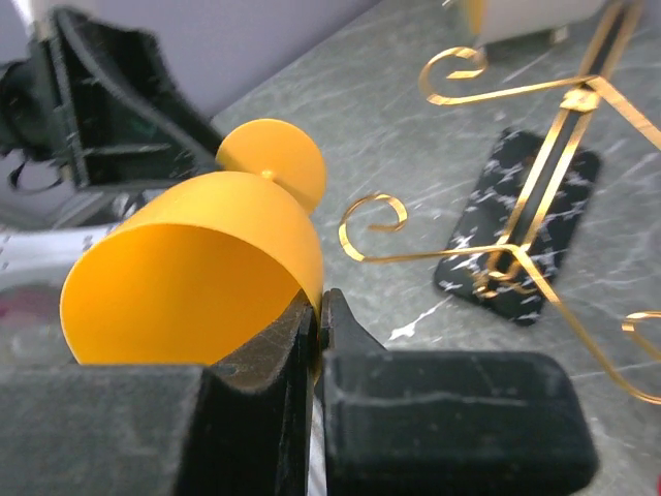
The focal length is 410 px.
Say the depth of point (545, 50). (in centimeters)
63.6 cm.
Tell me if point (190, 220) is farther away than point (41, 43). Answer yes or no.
No.
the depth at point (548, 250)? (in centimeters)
52.5 cm.
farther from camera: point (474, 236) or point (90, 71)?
Point (474, 236).
